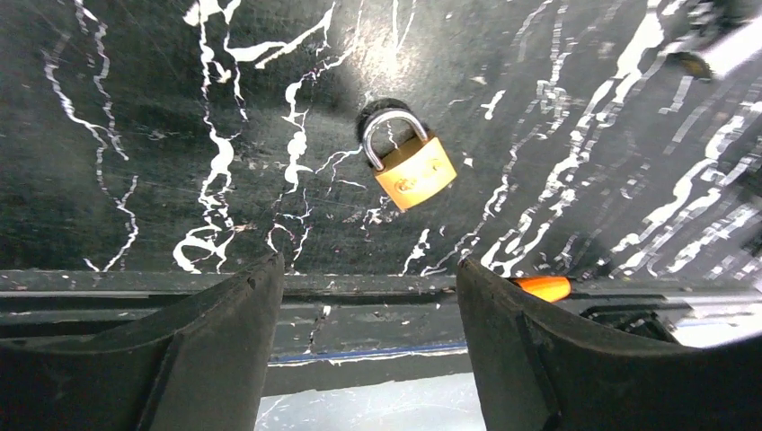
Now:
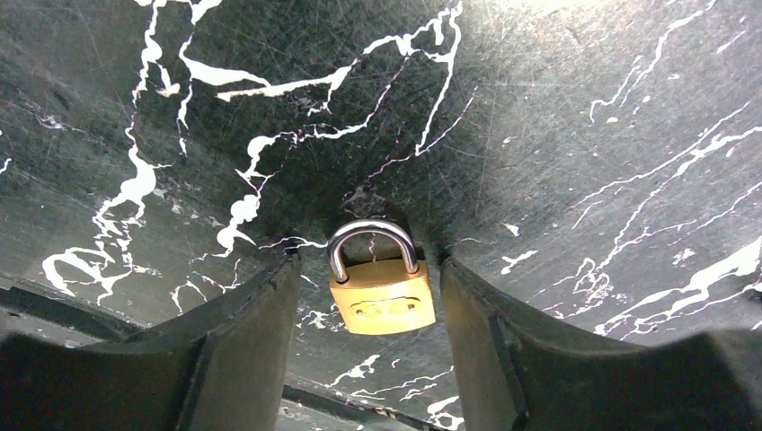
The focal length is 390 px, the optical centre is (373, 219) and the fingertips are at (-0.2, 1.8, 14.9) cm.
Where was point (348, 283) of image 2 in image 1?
[386, 168]
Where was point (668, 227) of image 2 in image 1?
[584, 32]
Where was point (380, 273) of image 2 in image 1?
[405, 152]
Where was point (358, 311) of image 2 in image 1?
[401, 187]
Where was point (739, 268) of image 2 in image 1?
[651, 41]
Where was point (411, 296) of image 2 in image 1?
[432, 159]
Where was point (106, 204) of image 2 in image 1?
[205, 183]
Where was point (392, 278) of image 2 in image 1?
[414, 151]
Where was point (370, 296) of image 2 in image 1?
[405, 171]
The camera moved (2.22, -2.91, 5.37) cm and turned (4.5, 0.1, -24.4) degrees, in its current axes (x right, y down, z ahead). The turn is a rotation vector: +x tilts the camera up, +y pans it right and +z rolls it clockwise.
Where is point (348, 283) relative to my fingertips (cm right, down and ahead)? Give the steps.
Same point in image 1: (386, 168)
Lens distortion: small
Corrected for the turn = (386, 168) rotated by (-4.5, -0.1, 24.4) degrees = (399, 208)
Shift in y = 208 - 283 = -75 px
Pixels from centre = 208 - 219 = -11 px
Depth = (focal length * move down - pixels from centre * move ahead) / shift = (390 * (-2.91) - (-11) * 5.37) / (-75) = (-1134.9 - (-59.07)) / (-75) = -1075.83 / (-75) = 14.3 cm
Right of the camera = (x - centre x) * depth / focal length = (348 - 373) * 14.3 / 390 = -0.9 cm
Down from the camera = (y - centre y) * depth / focal length = (283 - 219) * 14.3 / 390 = 2.3 cm
From the fingertips = (right, down, depth) - fingertips = (-0.9, 2.3, 14.3) - (-0.2, 1.8, 14.9) = (-0.7, 0.5, -0.6) cm
Between the fingers? yes
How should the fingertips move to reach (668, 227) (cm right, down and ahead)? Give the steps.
Same point in image 1: (584, 32)
Lens distortion: small
Corrected for the turn = (584, 32) rotated by (-4.5, -0.1, 24.4) degrees = (629, 167)
Shift in y = 167 - 227 = -60 px
Pixels from centre = 167 - 219 = -52 px
Depth = (focal length * move down - pixels from centre * move ahead) / shift = (390 * (-2.91) - (-52) * 5.37) / (-60) = (-1134.9 - (-279.24)) / (-60) = -855.66 / (-60) = 14.3 cm
Right of the camera: about 11.0 cm
Down from the camera: about 0.3 cm
From the fingertips = (right, down, depth) - fingertips = (11.0, 0.3, 14.3) - (-0.2, 1.8, 14.9) = (11.2, -1.5, -0.6) cm
Between the fingers? no
